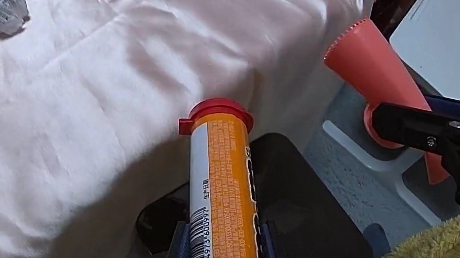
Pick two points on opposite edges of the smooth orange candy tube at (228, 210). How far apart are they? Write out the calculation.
True span ≈ 2.5 cm
Edge pixels: (189, 213), (256, 208)
Span in pixels = sqrt((256 - 189)^2 + (213 - 208)^2) = 67 px
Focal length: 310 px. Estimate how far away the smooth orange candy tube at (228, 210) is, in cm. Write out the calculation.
Depth = focal length * true span / span in pixels = 310 * 2.5 / 67 = 11.6 cm
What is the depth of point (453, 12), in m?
0.550
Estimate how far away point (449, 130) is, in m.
0.099
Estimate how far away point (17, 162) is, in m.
0.142
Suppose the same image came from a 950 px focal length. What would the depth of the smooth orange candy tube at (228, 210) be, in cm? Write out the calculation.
Depth = focal length * true span / span in pixels = 950 * 2.5 / 67 = 35.4 cm
